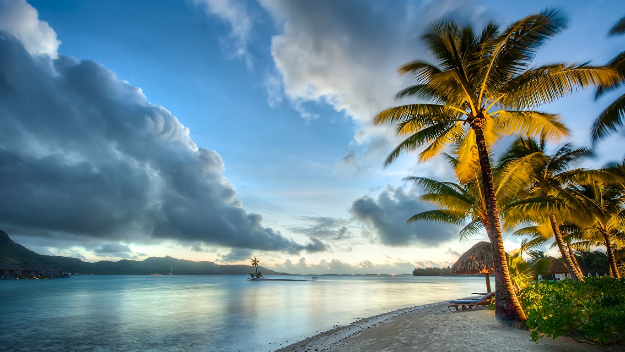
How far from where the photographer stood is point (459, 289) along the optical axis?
5062 cm

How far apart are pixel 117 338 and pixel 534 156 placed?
20166mm

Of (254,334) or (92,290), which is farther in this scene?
(92,290)

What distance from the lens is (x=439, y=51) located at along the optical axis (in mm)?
8547

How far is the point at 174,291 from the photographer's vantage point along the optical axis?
50.2m

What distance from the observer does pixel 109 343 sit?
40.5ft

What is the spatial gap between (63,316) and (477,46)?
2863 centimetres

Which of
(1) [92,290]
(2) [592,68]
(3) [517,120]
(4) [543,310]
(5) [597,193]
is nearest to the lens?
(4) [543,310]

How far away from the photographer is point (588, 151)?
533 inches

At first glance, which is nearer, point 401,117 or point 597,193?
point 401,117

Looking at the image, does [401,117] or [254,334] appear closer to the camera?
[401,117]

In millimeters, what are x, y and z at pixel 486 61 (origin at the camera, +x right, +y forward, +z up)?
(4840, 8016, 3174)

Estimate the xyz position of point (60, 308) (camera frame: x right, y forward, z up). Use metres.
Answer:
(-22.05, 25.23, -11.55)

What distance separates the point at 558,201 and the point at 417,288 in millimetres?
51187

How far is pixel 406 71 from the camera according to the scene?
28.9ft

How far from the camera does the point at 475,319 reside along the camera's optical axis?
29.6 ft

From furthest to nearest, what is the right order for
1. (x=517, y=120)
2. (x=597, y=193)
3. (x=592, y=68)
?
(x=597, y=193) > (x=517, y=120) > (x=592, y=68)

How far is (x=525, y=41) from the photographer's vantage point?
25.4 ft

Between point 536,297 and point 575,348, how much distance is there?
10.6 ft

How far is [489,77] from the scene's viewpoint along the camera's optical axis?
333 inches

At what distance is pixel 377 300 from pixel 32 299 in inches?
1510

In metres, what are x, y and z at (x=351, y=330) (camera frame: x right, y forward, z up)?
(1.58, 11.66, -6.23)

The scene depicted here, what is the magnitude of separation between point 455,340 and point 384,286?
66.1 meters
